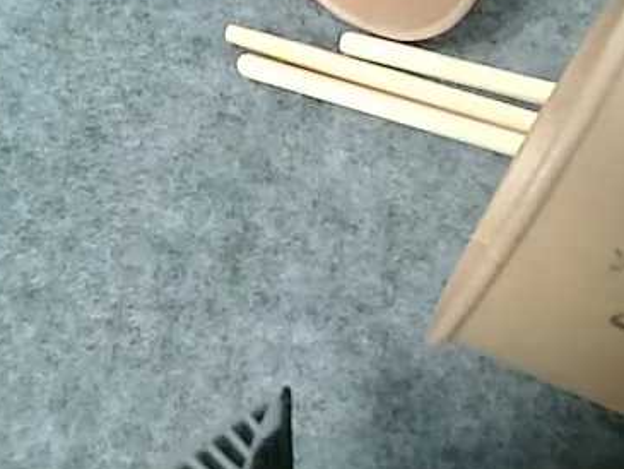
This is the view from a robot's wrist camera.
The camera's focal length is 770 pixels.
> Need to know if the point at x=553, y=300 is further from the camera than the point at x=154, y=341.
[1] No
[2] Yes
1
> Can you estimate how far the point at x=419, y=418 is from the carpet located at x=19, y=206?
[1] 56 millimetres
[2] 100 millimetres
2
> Compute the depth of the carpet located at x=19, y=206 in camera coordinates.
[1] 367 millimetres
[2] 177 millimetres
2
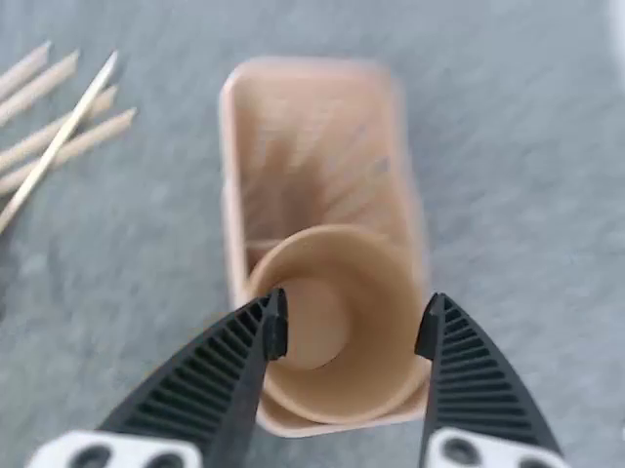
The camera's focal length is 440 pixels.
> Need to know if the point at x=271, y=44 is further from the camera than the point at x=83, y=332.
[1] Yes
[2] No
1
> Can you estimate how far the point at x=83, y=332 is from the point at x=271, y=44?
[1] 523 millimetres
[2] 250 millimetres
2
> Compute the depth of the point at x=20, y=330 in camera coordinates.
[1] 282 millimetres
[2] 141 millimetres
1
